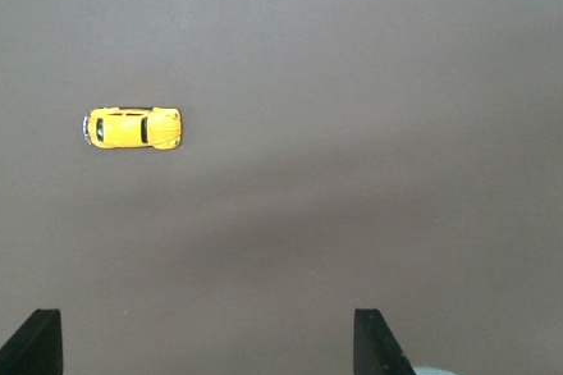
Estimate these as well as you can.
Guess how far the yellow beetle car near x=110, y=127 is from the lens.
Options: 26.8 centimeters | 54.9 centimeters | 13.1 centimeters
54.9 centimeters
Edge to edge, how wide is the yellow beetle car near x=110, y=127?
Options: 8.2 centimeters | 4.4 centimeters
4.4 centimeters
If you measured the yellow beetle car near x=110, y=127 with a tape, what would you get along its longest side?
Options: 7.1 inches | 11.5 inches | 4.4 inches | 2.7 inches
4.4 inches
